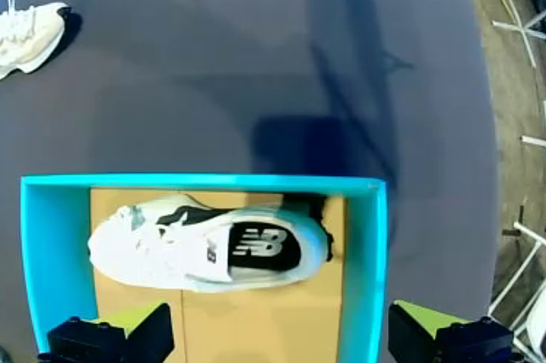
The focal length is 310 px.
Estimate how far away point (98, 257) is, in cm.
31.8
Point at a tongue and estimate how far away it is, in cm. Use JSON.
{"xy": [208, 255], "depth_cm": 27.6}
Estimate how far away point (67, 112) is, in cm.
39.6
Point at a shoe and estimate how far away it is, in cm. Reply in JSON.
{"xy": [172, 241], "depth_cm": 29.3}
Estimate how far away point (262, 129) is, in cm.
38.7
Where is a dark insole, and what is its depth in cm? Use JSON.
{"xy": [260, 247], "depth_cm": 33.4}
